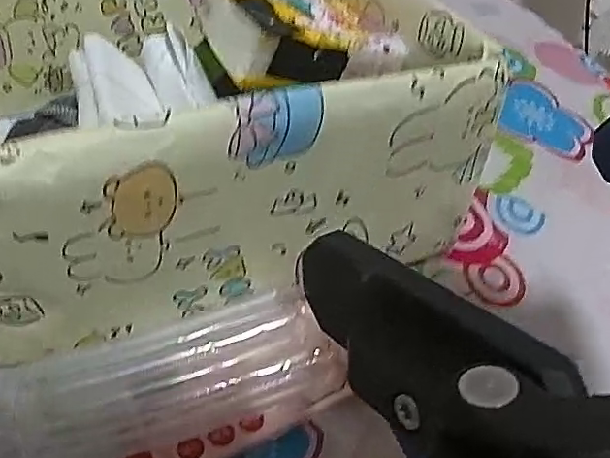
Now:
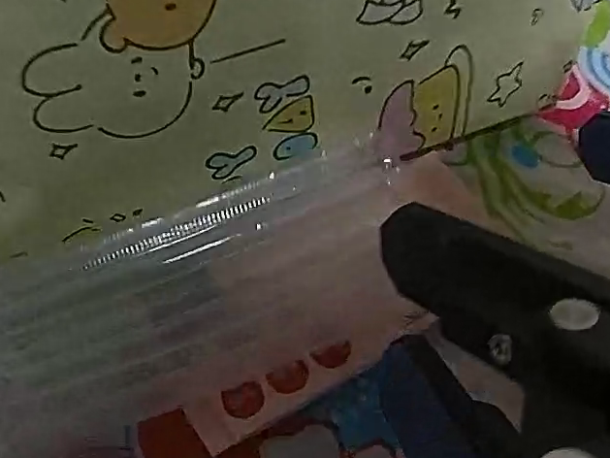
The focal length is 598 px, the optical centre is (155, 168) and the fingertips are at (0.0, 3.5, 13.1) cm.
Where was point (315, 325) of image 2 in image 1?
[241, 405]
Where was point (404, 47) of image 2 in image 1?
[307, 224]
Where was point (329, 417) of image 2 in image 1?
out of view
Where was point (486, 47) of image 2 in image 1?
[375, 218]
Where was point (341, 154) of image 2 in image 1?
[267, 295]
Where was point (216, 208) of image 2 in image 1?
[180, 331]
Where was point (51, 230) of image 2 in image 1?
[71, 335]
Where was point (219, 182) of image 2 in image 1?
[181, 310]
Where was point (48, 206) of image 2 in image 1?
[70, 320]
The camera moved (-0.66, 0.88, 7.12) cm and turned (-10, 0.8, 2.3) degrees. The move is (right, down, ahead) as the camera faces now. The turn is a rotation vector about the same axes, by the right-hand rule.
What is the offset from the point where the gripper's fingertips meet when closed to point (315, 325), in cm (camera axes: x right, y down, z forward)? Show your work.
Same point in image 1: (241, 405)
Lens distortion: significant, but it mostly cancels in the depth
With the camera's turn undone = (241, 405) rotated by (10, -0.8, -2.3) degrees = (235, 287)
Shift in x = 235 - 315 = -80 px
Pixels from centre = 235 - 155 = 80 px
Depth = (focal length × move right - pixels from centre × move ahead) / shift = (598 × (-0.66) - 80 × 7.12) / (-80) = (-394.68 - 569.6) / (-80) = -964.28 / (-80) = 12.1 cm
Right of the camera ≈ 3.4 cm
Down from the camera ≈ 3.3 cm
Offset = (right, down, depth) - fingertips = (3.4, 3.3, 12.1) - (0.0, 3.5, 13.1) = (3.4, -0.2, -1.0) cm
If I closed now, would that point be between the fingertips? maybe
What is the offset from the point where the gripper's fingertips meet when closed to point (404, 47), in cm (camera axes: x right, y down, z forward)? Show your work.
Same point in image 1: (307, 224)
Lens distortion: too large to triangulate
Depth ≈ 11.6 cm
Right of the camera ≈ 5.2 cm
Down from the camera ≈ -2.6 cm
Offset = (right, down, depth) - fingertips = (5.2, -2.6, 11.6) - (0.0, 3.5, 13.1) = (5.2, -6.1, -1.5) cm
If I closed now, would that point be between the fingertips? no
